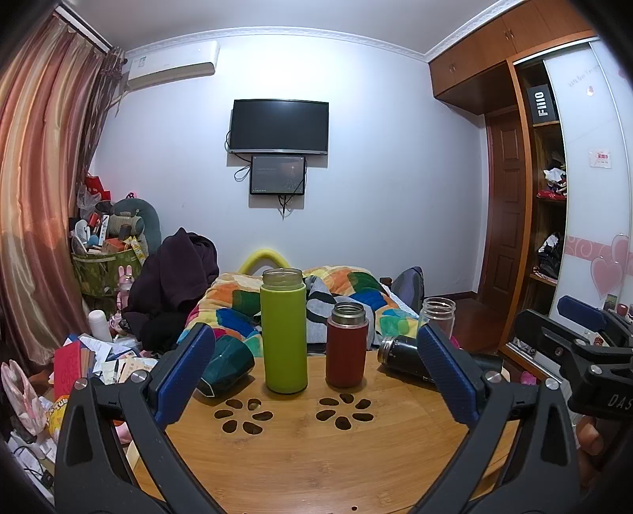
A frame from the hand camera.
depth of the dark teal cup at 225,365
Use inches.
About 11.7 in.
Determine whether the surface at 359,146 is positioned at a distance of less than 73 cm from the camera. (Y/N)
N.
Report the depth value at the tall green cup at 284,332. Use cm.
About 30.5 cm.
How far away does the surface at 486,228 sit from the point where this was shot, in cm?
About 213.8 cm.
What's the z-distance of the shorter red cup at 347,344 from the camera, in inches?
About 12.6 in.
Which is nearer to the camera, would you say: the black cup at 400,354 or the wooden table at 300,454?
The wooden table.
